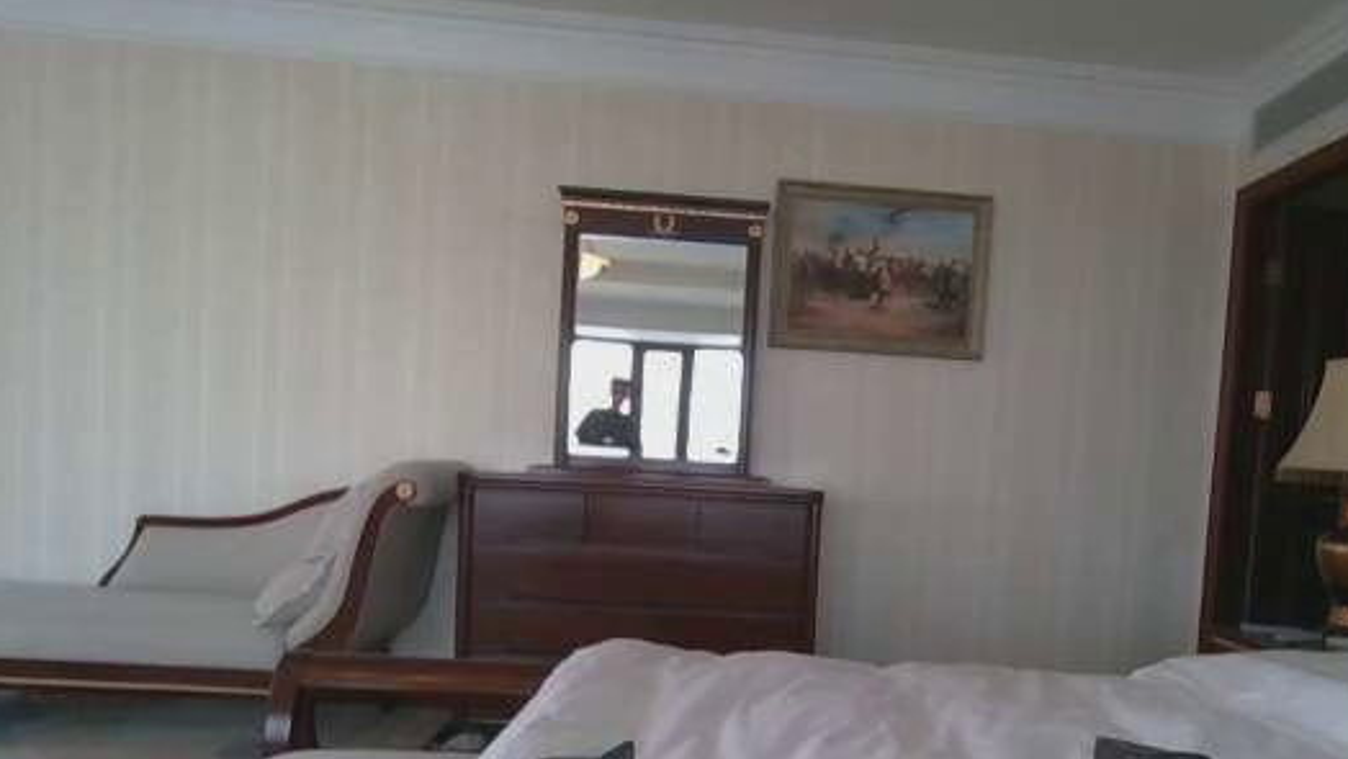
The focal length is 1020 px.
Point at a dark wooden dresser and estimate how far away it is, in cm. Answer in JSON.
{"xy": [577, 559], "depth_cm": 325.7}
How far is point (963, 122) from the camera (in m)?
3.774
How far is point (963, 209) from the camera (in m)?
3.789
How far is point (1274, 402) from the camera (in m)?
3.778
